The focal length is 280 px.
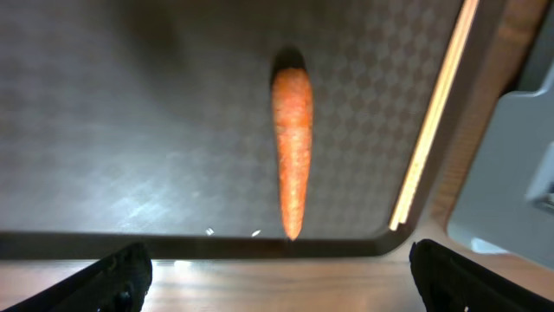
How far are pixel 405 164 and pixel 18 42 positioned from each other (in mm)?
292

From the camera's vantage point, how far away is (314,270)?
27.0 centimetres

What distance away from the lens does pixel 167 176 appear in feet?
0.638

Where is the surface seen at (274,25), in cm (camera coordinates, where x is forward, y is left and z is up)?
(18.8, 0.3, 8.8)

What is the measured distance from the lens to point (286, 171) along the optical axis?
205 mm

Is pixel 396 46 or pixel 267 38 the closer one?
pixel 267 38

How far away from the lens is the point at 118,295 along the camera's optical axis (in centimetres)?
7.9

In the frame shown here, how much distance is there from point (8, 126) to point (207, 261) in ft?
0.501

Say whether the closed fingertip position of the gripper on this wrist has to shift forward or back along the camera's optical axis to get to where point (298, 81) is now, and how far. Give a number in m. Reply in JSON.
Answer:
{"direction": "forward", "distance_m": 0.082}

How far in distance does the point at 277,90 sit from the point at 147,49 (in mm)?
82

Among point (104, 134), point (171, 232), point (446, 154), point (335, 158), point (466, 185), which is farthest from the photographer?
point (466, 185)

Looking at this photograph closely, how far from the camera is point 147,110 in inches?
7.00

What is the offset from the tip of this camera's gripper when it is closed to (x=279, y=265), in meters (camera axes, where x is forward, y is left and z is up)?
(0.158, -0.001, -0.065)

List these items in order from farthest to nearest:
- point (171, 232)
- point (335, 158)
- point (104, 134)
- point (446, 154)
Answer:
1. point (446, 154)
2. point (335, 158)
3. point (171, 232)
4. point (104, 134)

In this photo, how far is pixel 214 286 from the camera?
237 mm

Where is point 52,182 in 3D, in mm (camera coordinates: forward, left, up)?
(172, 140, -16)

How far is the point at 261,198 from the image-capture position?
22.5 centimetres

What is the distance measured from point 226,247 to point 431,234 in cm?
23.0

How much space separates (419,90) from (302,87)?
129 mm

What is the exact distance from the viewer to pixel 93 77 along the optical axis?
6.39 inches

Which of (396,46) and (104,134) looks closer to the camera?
(104,134)

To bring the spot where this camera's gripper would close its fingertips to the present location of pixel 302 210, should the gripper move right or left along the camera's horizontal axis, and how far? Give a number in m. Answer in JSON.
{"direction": "right", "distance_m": 0.020}

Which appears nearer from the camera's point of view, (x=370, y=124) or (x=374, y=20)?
(x=374, y=20)

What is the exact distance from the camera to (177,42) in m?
0.172

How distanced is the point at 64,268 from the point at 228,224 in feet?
0.374

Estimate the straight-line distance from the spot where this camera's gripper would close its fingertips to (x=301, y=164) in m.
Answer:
0.111

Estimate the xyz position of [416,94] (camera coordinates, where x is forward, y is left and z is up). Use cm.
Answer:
(24.6, -12.1, 5.5)
